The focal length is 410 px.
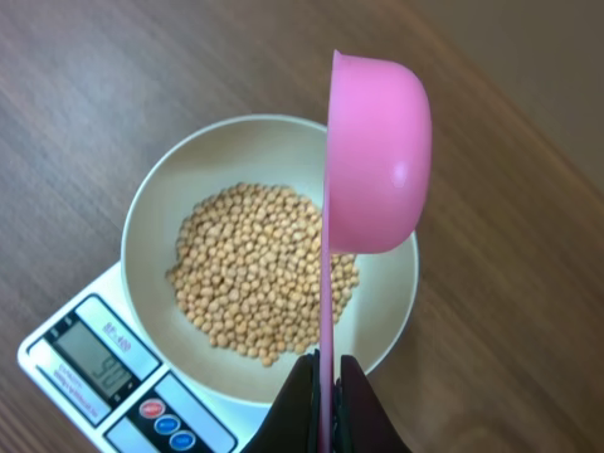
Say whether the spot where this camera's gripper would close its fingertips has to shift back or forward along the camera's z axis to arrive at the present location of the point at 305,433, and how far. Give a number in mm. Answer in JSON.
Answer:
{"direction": "back", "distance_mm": 33}

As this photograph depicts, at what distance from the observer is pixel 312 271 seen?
0.931 ft

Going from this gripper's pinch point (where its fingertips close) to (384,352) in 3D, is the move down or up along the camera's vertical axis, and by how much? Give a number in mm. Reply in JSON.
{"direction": "down", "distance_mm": 36}

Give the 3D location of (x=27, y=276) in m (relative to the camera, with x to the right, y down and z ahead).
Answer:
(-0.192, 0.035, 0.296)

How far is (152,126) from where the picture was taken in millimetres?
347

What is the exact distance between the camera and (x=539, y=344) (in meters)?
0.361

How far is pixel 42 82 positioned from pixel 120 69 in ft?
0.194

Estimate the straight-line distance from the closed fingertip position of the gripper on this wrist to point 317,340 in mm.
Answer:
187

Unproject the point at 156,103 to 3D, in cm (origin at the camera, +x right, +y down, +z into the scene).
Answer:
(-12.3, -10.4, 35.4)

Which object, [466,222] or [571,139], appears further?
[571,139]

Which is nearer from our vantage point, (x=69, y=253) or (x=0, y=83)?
(x=69, y=253)

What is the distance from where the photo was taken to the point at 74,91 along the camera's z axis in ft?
1.124

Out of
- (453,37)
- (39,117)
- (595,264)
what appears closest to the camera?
(39,117)

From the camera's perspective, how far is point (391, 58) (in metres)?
0.421

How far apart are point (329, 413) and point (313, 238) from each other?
22.1 centimetres

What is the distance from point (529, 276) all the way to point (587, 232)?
96 millimetres

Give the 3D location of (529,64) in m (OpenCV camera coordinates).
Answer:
(0.232, -0.165, 0.400)

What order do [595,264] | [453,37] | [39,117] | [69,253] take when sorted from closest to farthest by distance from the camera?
[69,253]
[39,117]
[595,264]
[453,37]

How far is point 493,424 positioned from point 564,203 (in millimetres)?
240

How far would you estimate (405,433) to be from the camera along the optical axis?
1.036ft

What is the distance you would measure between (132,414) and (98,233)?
0.432 ft

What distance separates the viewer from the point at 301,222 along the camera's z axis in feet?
0.964

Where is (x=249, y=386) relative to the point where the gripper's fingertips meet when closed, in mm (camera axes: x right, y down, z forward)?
(-34, 54, 132)

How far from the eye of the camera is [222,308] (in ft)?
0.886

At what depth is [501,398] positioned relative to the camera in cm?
33.9

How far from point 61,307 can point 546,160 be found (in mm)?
473
